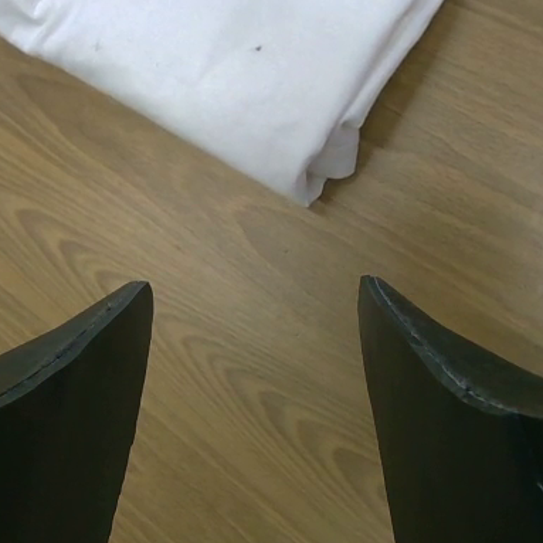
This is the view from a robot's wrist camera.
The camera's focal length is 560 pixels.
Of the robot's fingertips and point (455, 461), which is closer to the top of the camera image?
The robot's fingertips are closer to the top edge than point (455, 461).
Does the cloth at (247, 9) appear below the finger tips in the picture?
No.
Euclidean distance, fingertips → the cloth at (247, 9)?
133 mm from the fingertips.
